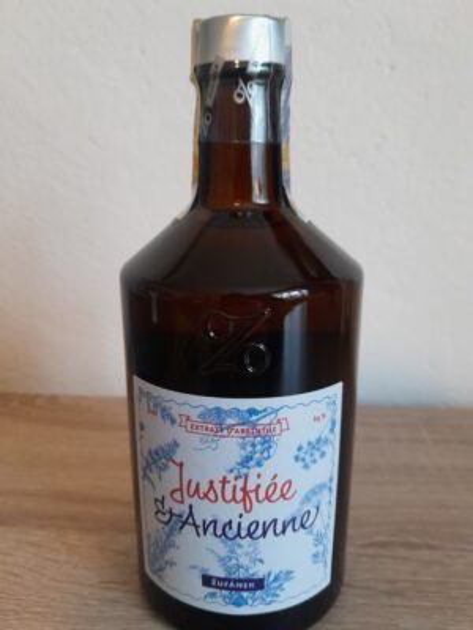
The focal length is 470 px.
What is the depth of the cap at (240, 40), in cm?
15.3
